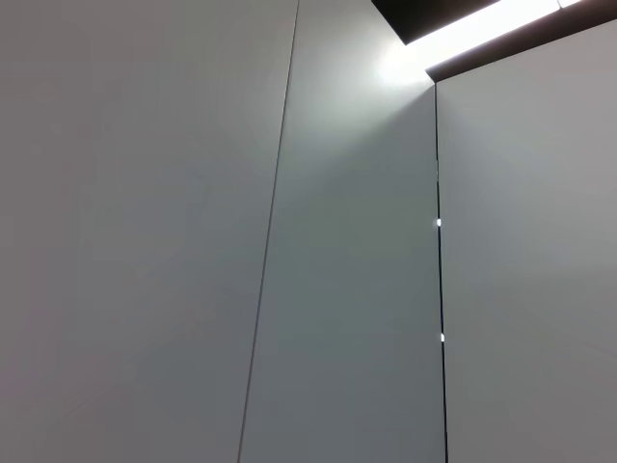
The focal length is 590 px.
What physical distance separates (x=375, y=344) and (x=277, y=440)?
0.224m

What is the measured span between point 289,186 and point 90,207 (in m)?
0.260

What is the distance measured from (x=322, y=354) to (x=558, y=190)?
44.9cm

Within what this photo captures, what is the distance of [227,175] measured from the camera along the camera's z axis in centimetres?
57.1

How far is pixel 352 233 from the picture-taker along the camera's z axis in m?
0.749

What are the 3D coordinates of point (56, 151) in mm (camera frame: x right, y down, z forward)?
(-176, -59, 425)

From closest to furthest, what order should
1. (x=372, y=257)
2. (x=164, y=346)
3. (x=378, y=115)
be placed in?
(x=164, y=346)
(x=372, y=257)
(x=378, y=115)

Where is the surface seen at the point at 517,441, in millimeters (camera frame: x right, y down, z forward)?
(280, 271, 774)

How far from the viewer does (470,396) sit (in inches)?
33.10

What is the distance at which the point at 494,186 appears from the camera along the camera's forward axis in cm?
93.4

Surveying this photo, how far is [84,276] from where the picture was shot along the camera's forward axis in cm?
42.5

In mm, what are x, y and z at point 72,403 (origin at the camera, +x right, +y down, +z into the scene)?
(-155, 115, 399)

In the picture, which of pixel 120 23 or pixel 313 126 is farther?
pixel 313 126

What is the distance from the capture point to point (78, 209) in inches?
16.99

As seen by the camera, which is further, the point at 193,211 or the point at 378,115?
the point at 378,115

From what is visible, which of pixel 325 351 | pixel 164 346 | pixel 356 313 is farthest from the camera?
pixel 356 313

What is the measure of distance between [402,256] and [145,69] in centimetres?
47.8

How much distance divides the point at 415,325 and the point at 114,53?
0.556 metres

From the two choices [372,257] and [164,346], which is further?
[372,257]

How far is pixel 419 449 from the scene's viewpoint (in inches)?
30.76

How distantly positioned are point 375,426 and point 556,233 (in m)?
0.377

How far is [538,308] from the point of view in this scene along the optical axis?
81.5 centimetres

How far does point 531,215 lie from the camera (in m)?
0.869
